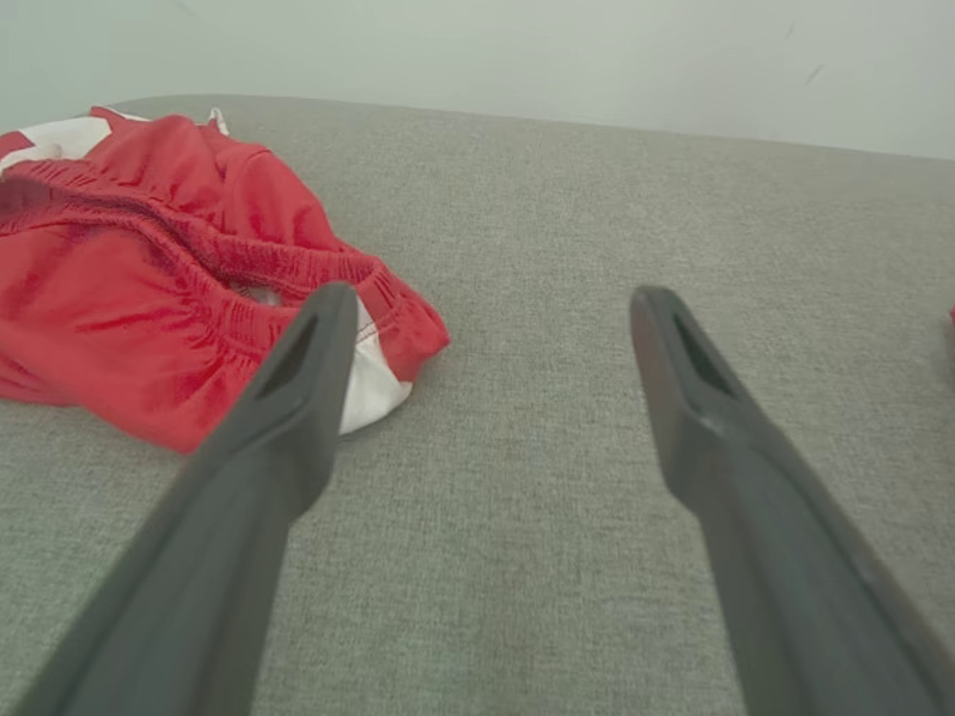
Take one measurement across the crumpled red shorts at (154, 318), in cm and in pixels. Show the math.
Actual size ≈ 11.2 cm
Opposite edges: (73, 405), (293, 173)
Apparent size = sqrt((293 - 73)^2 + (405 - 173)^2) = 320 px
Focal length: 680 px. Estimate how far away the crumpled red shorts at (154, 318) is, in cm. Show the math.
Distance = focal length * actual size / apparent size = 680 * 11.2 / 320 = 23.8 cm
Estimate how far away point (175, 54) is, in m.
0.640
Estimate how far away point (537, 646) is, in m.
0.178
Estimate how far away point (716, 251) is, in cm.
31.5
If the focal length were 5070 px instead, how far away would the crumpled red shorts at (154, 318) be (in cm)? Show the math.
Distance = focal length * actual size / apparent size = 5070 * 11.2 / 320 = 177.4 cm
